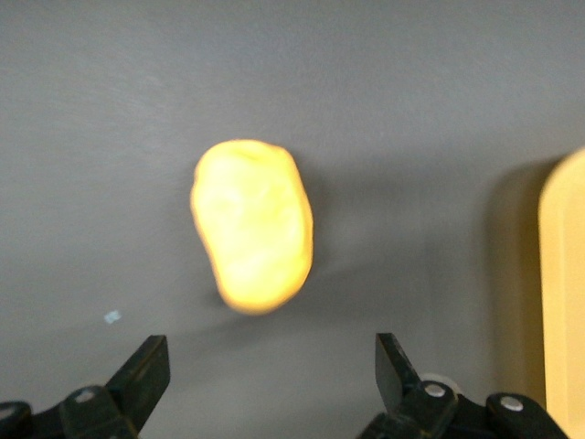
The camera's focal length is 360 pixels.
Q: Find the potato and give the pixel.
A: [254, 227]
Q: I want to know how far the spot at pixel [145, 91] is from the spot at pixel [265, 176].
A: 9.0cm
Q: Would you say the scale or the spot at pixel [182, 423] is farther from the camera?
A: This photo doesn't show any scale.
